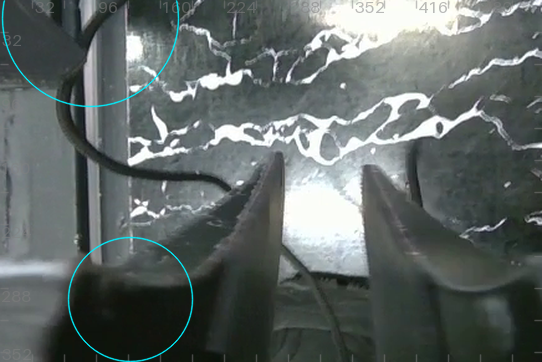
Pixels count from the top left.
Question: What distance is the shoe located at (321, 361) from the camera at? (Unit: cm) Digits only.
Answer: 19.7

